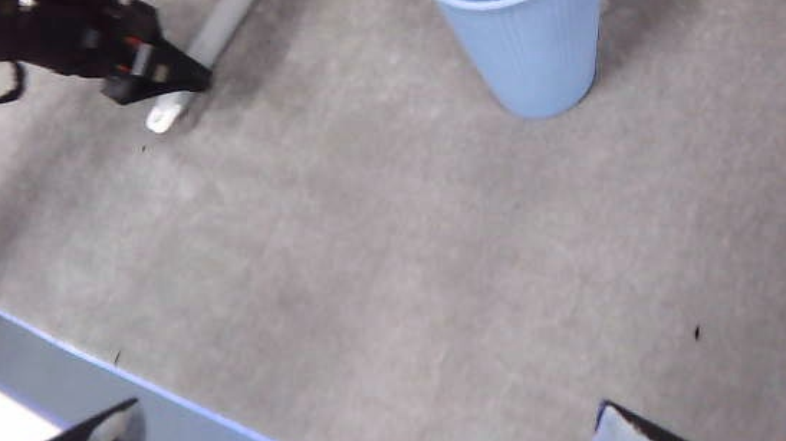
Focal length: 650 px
[request] What is the two-direction offset between the gripper axis and the brush handle near (226, 13)? Reply in plain English.
[reply] To line the gripper up with the brush handle near (226, 13), it should move 10.9 cm to the left and 9.0 cm up.
[request] Along the approach axis only, how far from the fingertips to the brush handle near (226, 13)? Reply in plain English.
[reply] The remaining forward travel before the fingers are even with the brush handle near (226, 13) is 41.6 cm.
